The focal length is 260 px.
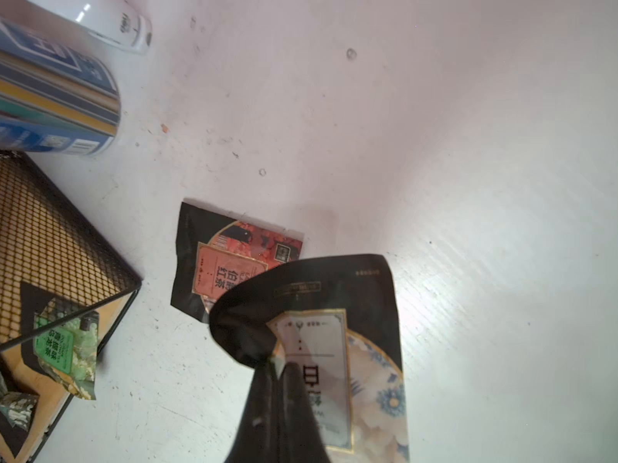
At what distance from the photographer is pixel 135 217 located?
0.185 metres

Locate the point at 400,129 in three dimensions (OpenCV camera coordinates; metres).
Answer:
(0.048, -0.051, 0.144)

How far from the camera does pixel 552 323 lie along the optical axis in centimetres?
14.7

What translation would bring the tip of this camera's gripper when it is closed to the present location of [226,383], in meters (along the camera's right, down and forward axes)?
(-0.056, 0.059, 0.100)

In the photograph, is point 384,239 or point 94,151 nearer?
point 384,239

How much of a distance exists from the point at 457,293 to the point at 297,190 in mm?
106

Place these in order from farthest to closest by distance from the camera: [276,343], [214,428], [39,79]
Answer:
[214,428]
[39,79]
[276,343]

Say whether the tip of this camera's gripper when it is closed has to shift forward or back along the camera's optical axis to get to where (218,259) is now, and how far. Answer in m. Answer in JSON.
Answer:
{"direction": "forward", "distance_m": 0.078}

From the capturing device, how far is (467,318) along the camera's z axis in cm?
15.4

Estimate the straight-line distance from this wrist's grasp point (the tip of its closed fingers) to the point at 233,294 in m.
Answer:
0.035

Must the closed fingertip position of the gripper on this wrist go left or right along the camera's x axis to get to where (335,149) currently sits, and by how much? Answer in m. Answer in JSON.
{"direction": "right", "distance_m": 0.023}

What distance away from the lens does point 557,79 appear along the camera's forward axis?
0.427 ft

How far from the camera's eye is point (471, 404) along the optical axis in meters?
0.162

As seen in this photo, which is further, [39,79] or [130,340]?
[130,340]

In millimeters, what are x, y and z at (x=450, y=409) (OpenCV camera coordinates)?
(84, 100, 165)

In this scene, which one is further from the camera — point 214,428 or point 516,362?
point 214,428

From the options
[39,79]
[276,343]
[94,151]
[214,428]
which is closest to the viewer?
[276,343]

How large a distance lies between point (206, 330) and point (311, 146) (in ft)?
0.482

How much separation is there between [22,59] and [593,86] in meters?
0.277

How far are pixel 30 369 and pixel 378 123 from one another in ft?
1.159

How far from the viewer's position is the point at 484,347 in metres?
0.155

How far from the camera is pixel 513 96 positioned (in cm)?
13.4

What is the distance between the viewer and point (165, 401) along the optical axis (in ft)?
0.690

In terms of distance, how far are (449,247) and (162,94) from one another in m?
0.199

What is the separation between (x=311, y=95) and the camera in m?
0.149

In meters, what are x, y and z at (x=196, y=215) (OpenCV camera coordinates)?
(-0.078, -0.011, 0.172)

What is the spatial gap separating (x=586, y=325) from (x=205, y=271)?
0.216 m
